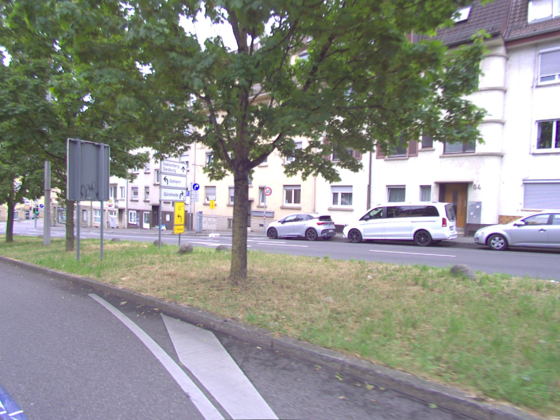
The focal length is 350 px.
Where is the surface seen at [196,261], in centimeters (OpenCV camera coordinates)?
(-234, 139, 963)

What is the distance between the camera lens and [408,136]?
6528 millimetres

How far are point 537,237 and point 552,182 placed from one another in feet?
16.6

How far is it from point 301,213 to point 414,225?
6.40 m

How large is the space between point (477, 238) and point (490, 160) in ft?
15.5

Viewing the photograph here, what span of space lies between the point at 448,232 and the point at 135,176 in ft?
45.6

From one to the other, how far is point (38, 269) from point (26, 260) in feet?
6.32

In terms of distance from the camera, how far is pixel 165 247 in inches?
530

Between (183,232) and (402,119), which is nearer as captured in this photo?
(402,119)

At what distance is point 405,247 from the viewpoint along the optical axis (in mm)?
14875

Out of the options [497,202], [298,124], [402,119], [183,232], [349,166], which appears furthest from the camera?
[183,232]

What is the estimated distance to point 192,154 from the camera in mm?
31604

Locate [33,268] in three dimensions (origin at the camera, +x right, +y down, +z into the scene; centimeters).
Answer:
(-673, 156, 925)

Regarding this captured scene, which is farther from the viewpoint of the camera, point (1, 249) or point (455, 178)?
point (455, 178)

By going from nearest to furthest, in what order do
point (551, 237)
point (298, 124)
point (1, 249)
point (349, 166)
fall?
point (298, 124) → point (349, 166) → point (551, 237) → point (1, 249)

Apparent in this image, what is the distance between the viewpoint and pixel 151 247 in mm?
13491

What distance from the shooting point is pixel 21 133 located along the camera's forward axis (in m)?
10.9

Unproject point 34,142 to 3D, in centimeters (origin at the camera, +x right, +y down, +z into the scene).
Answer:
(-845, -225, 1162)

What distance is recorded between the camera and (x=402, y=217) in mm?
15952

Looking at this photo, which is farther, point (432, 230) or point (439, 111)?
point (432, 230)

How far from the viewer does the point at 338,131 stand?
724 cm

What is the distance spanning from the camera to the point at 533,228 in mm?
12988

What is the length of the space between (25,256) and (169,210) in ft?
73.9
